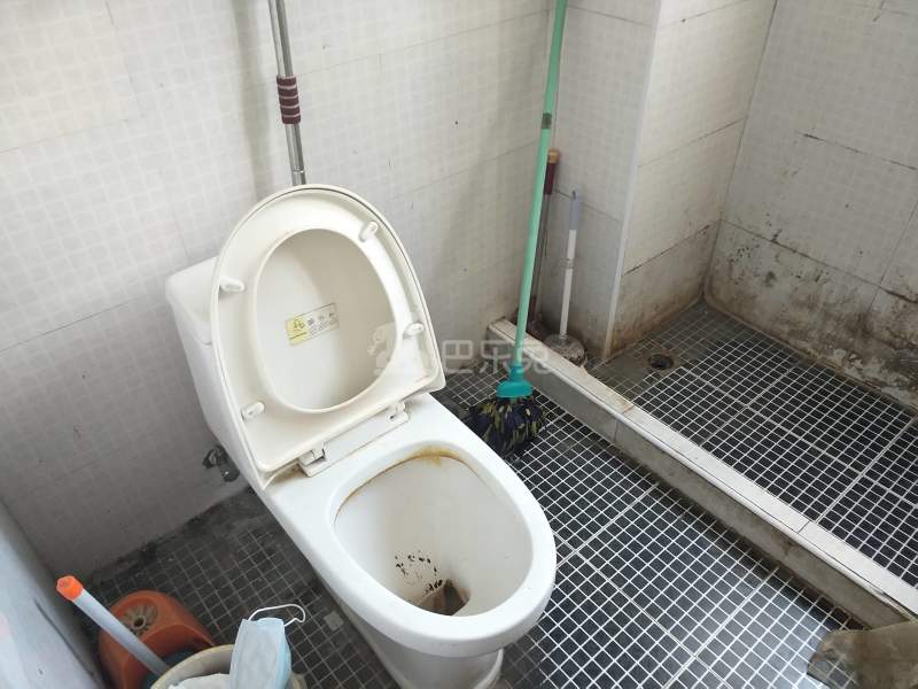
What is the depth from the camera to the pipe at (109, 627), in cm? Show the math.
Opposite edges: (59, 578), (162, 674)
Actual size across the view ≈ 22.3 cm
Size in the image = √((162 − 59)² + (674 − 578)²) = 141 px
Focal length ≈ 660 px
Distance from the camera = focal length × actual size / size in the image = 660 × 22.3 / 141 = 104.4 cm
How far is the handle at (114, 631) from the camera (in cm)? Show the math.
Opposite edges: (59, 578), (164, 672)
Actual size across the view ≈ 22.3 cm
Size in the image = √((164 − 59)² + (672 − 578)²) = 141 px
Distance from the camera = focal length × actual size / size in the image = 660 × 22.3 / 141 = 104.4 cm
